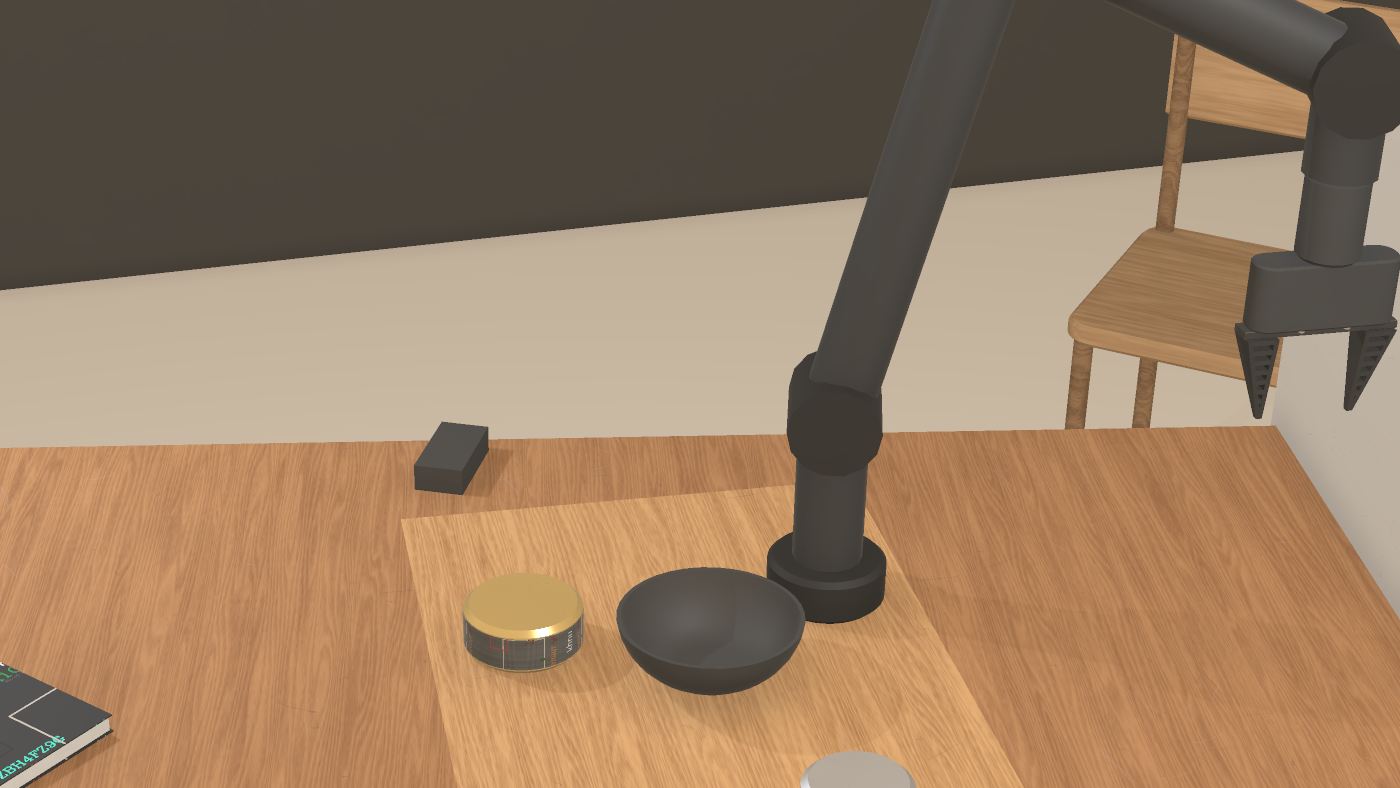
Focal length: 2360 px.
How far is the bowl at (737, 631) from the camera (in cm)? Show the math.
Actual size ≈ 12.8 cm
Opposite edges: (619, 631), (803, 631)
Size in the image = 803 - 619 = 184 px
Distance = focal length * actual size / size in the image = 2360 * 12.8 / 184 = 164.2 cm
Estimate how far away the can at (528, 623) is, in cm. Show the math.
Actual size ≈ 8.3 cm
Opposite edges: (463, 623), (583, 623)
Size in the image = 583 - 463 = 120 px
Distance = focal length * actual size / size in the image = 2360 * 8.3 / 120 = 163.2 cm
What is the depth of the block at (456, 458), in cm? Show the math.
Actual size ≈ 4.8 cm
Opposite edges: (421, 454), (481, 461)
Size in the image = sqrt((481 - 421)^2 + (461 - 454)^2) = 60 px
Distance = focal length * actual size / size in the image = 2360 * 4.8 / 60 = 188.8 cm
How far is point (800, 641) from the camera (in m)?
1.690
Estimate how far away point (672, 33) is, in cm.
461.1
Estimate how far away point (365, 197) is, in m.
4.557
